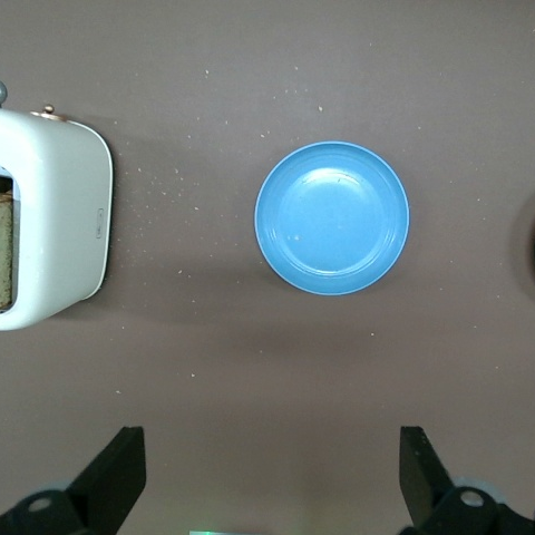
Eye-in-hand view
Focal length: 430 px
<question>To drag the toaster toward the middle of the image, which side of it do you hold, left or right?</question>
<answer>Right.</answer>
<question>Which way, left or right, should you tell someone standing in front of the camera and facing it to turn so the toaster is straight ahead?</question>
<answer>Right.</answer>
